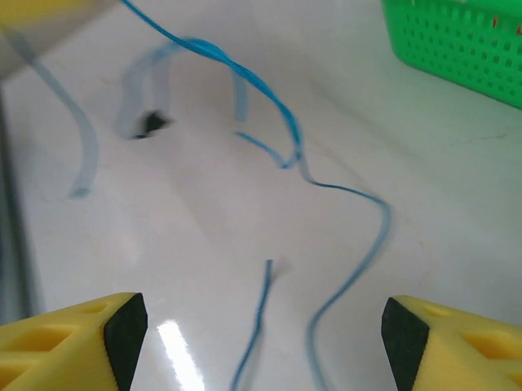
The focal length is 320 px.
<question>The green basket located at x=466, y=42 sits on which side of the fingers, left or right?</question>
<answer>Right.</answer>
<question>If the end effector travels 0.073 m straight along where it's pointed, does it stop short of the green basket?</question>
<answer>Yes.</answer>
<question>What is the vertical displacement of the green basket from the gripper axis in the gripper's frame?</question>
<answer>Up by 0.069 m.</answer>
